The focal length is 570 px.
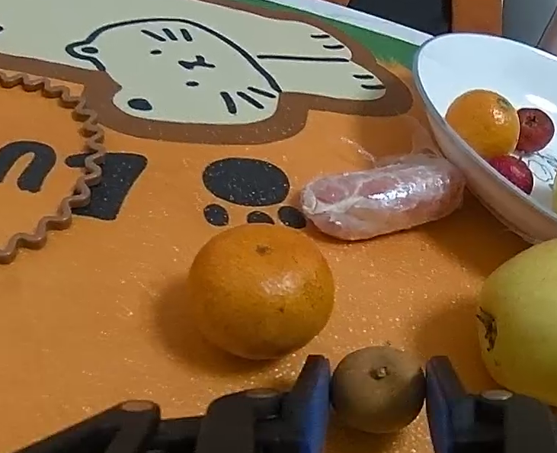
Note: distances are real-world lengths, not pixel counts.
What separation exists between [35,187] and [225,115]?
0.333ft

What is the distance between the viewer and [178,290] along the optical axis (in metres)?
0.19

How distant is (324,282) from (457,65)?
201mm

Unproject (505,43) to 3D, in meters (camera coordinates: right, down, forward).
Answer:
(0.144, -0.121, 0.334)

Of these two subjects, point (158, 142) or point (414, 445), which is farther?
point (158, 142)

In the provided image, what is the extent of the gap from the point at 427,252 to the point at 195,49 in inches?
7.05

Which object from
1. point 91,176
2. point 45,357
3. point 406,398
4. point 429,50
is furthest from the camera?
point 429,50

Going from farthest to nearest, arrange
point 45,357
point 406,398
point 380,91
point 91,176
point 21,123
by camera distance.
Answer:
1. point 380,91
2. point 21,123
3. point 91,176
4. point 45,357
5. point 406,398

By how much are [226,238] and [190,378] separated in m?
0.04

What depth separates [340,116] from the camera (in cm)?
29.7

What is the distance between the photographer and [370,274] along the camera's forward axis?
216 mm

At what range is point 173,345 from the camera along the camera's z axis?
0.18 m

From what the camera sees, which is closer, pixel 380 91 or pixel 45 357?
pixel 45 357

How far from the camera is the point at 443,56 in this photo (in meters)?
0.30

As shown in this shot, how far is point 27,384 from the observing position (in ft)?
0.51

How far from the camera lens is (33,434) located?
144mm

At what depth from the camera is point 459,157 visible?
0.766 feet

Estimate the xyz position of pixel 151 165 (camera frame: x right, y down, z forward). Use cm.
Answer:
(-5.4, -2.5, 23.5)

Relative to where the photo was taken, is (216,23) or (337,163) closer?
(337,163)

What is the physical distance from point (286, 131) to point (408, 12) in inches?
15.78

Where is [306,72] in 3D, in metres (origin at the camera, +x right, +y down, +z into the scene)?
(0.015, -0.089, 0.323)

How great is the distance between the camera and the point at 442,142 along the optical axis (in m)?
0.24

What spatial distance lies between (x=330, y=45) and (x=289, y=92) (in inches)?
3.03
